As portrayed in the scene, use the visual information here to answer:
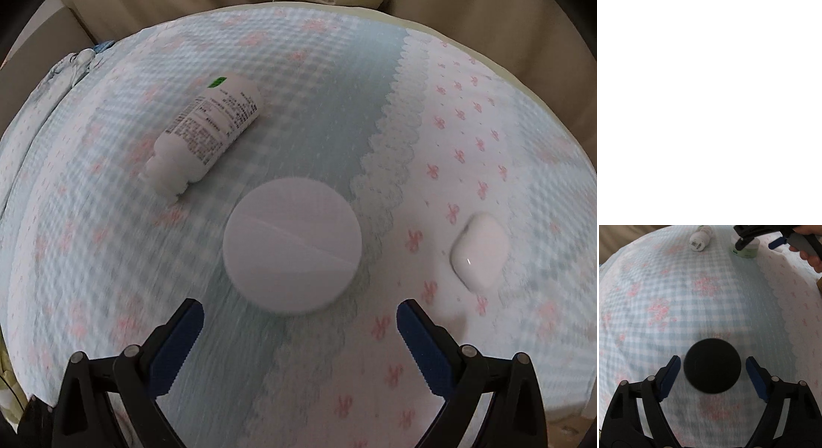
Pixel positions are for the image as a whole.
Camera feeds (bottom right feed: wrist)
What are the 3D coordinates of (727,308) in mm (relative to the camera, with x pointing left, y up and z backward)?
(-24, 39, -144)

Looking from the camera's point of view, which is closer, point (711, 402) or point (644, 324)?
point (711, 402)

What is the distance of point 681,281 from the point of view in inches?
6.38

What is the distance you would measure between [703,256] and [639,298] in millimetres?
162

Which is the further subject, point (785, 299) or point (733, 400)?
point (785, 299)

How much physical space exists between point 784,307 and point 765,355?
0.089 metres

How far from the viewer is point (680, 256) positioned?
0.616 feet

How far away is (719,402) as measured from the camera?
0.371ft

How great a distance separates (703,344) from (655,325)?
0.086m

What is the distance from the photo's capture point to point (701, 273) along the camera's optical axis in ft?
0.542

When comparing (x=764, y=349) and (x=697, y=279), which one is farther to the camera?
(x=697, y=279)

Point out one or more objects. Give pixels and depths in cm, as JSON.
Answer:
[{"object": "black round jar", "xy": [712, 365], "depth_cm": 10.5}]

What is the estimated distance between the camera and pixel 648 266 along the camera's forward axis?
0.184m

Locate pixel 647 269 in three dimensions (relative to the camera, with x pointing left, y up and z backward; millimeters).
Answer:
(153, 156, -181)

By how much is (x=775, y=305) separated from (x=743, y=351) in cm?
9.4

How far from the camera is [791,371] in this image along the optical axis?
11.6cm

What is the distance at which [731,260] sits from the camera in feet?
0.574

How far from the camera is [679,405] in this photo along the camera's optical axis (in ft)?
0.371
